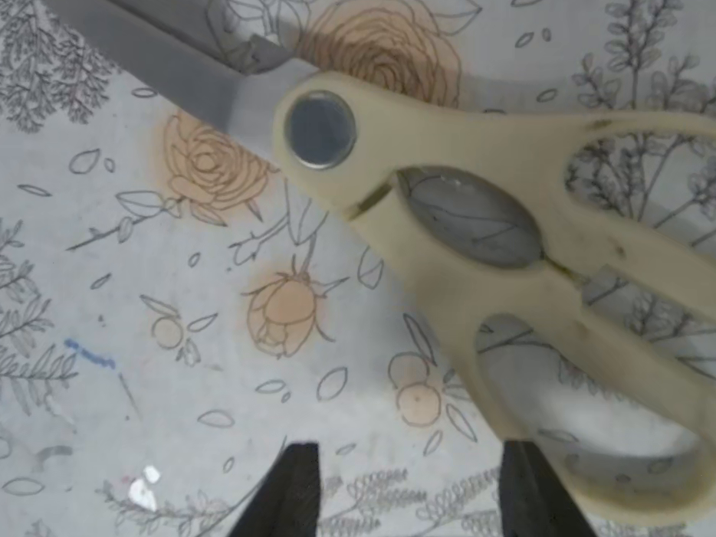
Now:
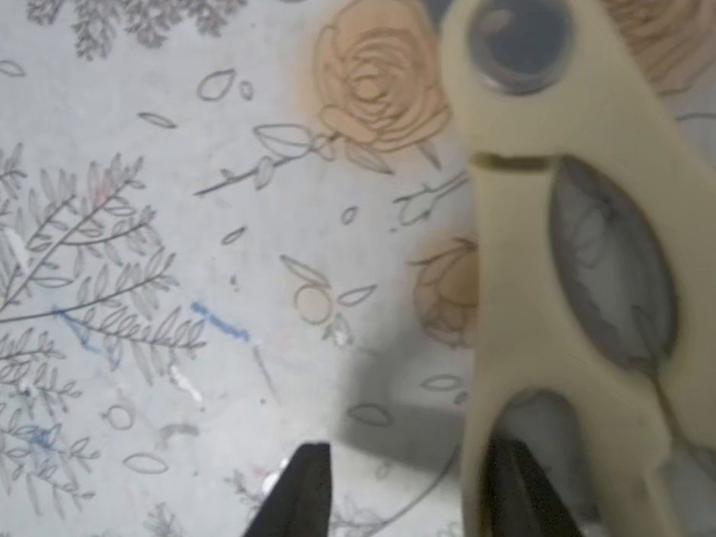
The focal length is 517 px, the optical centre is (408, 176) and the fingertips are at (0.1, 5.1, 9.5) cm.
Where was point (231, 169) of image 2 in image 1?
[98, 228]
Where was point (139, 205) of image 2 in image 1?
[18, 261]
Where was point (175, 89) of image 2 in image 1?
[50, 165]
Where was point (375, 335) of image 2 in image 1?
[217, 353]
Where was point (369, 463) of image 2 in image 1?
[217, 460]
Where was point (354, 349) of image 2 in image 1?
[201, 366]
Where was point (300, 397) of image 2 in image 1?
[158, 411]
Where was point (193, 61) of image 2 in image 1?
[65, 143]
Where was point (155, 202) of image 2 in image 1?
[32, 257]
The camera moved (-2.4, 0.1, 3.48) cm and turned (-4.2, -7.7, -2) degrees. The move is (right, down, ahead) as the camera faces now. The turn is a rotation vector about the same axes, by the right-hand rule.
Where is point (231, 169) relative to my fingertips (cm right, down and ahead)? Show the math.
Same point in image 1: (98, 228)
Lens distortion: small
Corrected for the turn = (98, 228) rotated by (4.2, 7.7, 2) degrees = (186, 179)
Shift in x = 186 - 231 = -45 px
Pixels from centre = 186 - 408 = -222 px
Depth = (focal length × move right - pixels from centre × move ahead) / shift = (517 × (-2.4) - (-222) × 3.48) / (-45) = (-1240.8 - (-772.56)) / (-45) = -468.24 / (-45) = 10.4 cm
Right of the camera = (x - centre x) × depth / focal length = (231 - 408) × 10.4 / 517 = -3.6 cm
Down from the camera = (y - centre y) × depth / focal length = (169 - 176) × 10.4 / 517 = -0.1 cm
From the fingertips = (right, down, depth) - fingertips = (-3.6, -0.1, 10.4) - (0.1, 5.1, 9.5) = (-3.7, -5.2, 0.9) cm
Would closing now pinch that exact spot? no
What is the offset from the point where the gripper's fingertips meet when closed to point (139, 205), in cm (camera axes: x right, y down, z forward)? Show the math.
Same point in image 1: (18, 261)
Lens distortion: small
Corrected for the turn = (18, 261) rotated by (4.2, 7.7, 2) degrees = (118, 206)
Shift in x = 118 - 139 = -21 px
Pixels from centre = 118 - 408 = -290 px
Depth = (focal length × move right - pixels from centre × move ahead) / shift = (517 × (-2.4) - (-290) × 3.48) / (-21) = (-1240.8 - (-1009.2)) / (-21) = -231.6 / (-21) = 11.0 cm
Right of the camera = (x - centre x) × depth / focal length = (139 - 408) × 11.0 / 517 = -5.7 cm
Down from the camera = (y - centre y) × depth / focal length = (205 - 176) × 11.0 / 517 = 0.6 cm
From the fingertips = (right, down, depth) - fingertips = (-5.7, 0.6, 11.0) - (0.1, 5.1, 9.5) = (-5.8, -4.5, 1.5) cm
Would closing now pinch that exact spot? no
